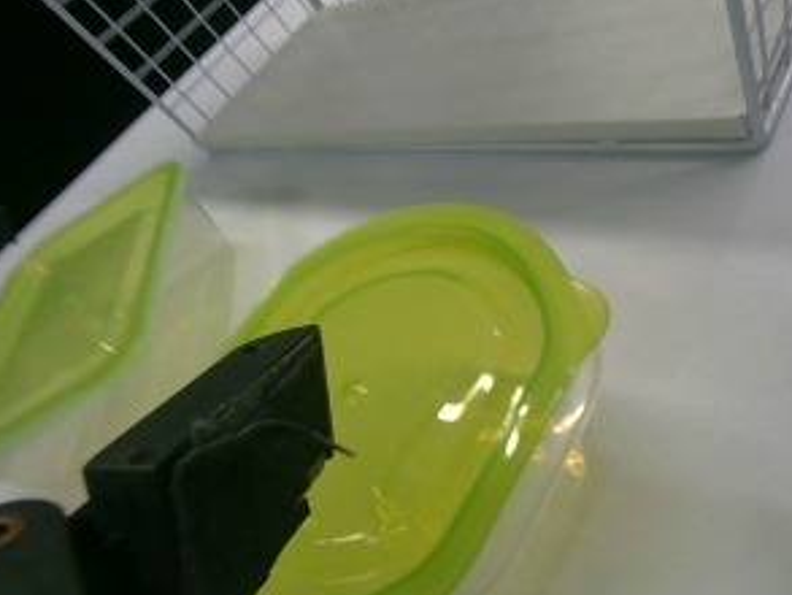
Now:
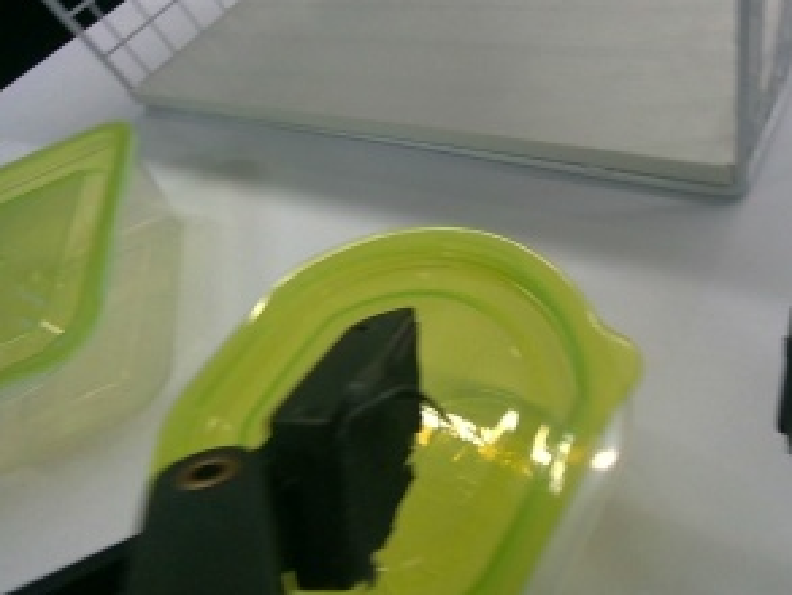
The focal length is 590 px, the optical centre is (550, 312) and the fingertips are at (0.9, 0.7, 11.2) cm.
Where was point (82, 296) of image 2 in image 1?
[131, 317]
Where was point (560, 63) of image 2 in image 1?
[572, 45]
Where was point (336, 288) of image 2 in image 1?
[329, 281]
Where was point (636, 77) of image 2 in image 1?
[644, 45]
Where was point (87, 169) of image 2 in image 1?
[144, 208]
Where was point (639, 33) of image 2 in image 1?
[646, 3]
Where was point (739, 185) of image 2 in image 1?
[756, 138]
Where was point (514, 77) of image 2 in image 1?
[530, 66]
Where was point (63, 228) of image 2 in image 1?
[123, 263]
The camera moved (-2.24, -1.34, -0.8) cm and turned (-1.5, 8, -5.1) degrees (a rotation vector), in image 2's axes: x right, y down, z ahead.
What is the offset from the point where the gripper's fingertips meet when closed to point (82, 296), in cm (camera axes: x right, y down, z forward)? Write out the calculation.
Match in image 1: (131, 317)
Lens distortion: small
With the camera's turn undone = (131, 317) rotated by (1.5, -8, 5.1) degrees = (-6, 255)
Disparity in x = -6 - 82 = -88 px
Pixels from centre = -6 - 550 = -556 px
Depth = (focal length * move right - pixels from centre * move ahead) / disparity = (590 * (-2.24) - (-556) * (-0.8)) / (-88) = (-1321.6 - 444.8) / (-88) = -1766.4 / (-88) = 20.1 cm
Right of the camera ~ -16.2 cm
Down from the camera ~ -0.6 cm
From the fingertips = (right, down, depth) - fingertips = (-16.2, -0.6, 20.1) - (0.9, 0.7, 11.2) = (-17.1, -1.3, 8.9) cm
Would closing now pinch that exact spot? no
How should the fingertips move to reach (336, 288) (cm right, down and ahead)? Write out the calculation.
Match in image 1: (329, 281)
Lens distortion: small
With the camera's turn undone = (329, 281) rotated by (1.5, -8, 5.1) degrees = (233, 238)
Disparity in x = 233 - 336 = -103 px
Pixels from centre = 233 - 550 = -317 px
Depth = (focal length * move right - pixels from centre * move ahead) / disparity = (590 * (-2.24) - (-317) * (-0.8)) / (-103) = (-1321.6 - 253.6) / (-103) = -1575.2 / (-103) = 15.3 cm
Right of the camera = (x - centre x) * depth / focal length = (336 - 550) * 15.3 / 590 = -5.5 cm
Down from the camera = (y - centre y) * depth / focal length = (288 - 312) * 15.3 / 590 = -0.6 cm
From the fingertips = (right, down, depth) - fingertips = (-5.5, -0.6, 15.3) - (0.9, 0.7, 11.2) = (-6.4, -1.3, 4.1) cm
Would closing now pinch that exact spot? no
